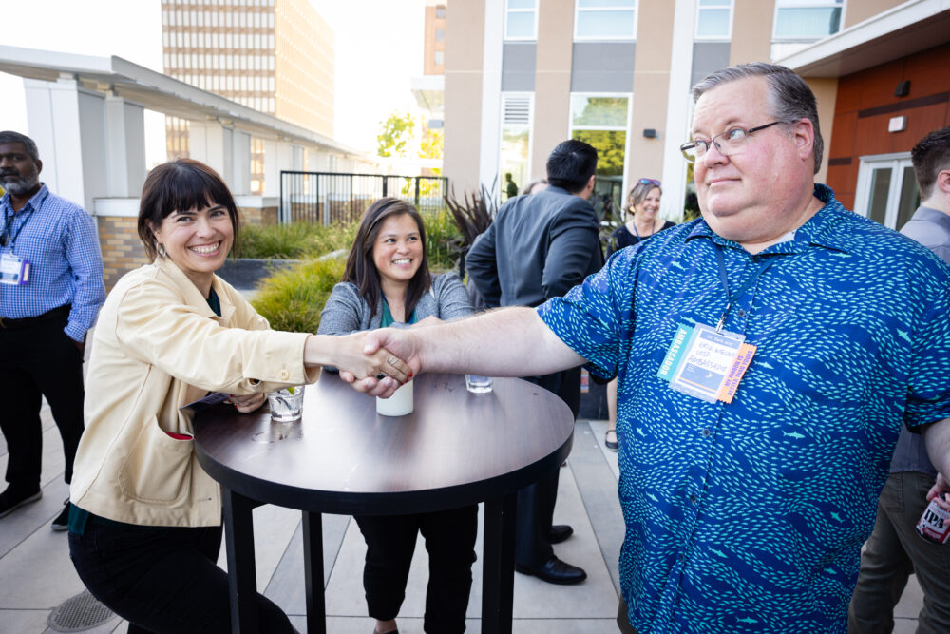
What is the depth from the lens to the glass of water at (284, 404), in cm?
167.2
